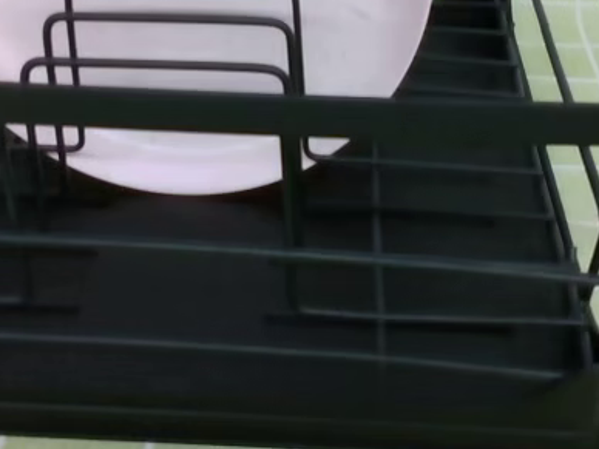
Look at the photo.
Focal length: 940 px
distance the spot at [122, 216] to the thin upright dividers @ [181, 65]: 6.9 cm.
camera-to-thin upright dividers @ [181, 65] distance: 39.1 cm.
depth at the spot at [122, 216]: 39.8 cm.
the spot at [331, 389] z-depth: 31.4 cm.
farther of the spot at [362, 272] and the spot at [221, 374]: The spot at [362, 272].
